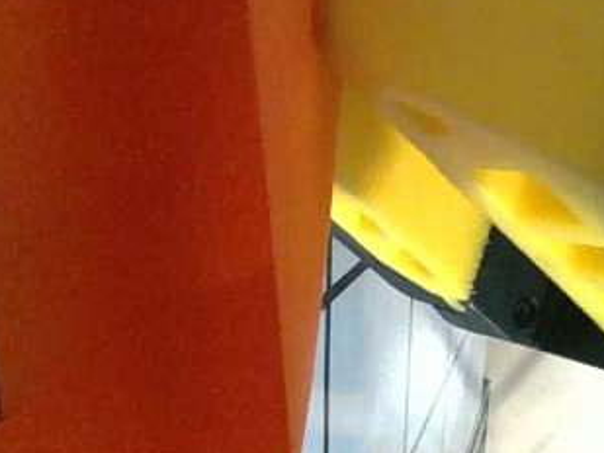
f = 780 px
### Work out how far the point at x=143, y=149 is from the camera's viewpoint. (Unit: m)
roughly 0.081 metres

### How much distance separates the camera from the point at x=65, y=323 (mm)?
roughly 79 millimetres

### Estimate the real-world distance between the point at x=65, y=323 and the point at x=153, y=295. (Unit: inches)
roughly 0.4 inches

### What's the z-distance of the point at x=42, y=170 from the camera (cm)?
roughly 7.5 centimetres

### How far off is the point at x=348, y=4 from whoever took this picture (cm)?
roughly 8.2 centimetres

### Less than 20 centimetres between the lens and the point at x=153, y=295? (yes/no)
yes

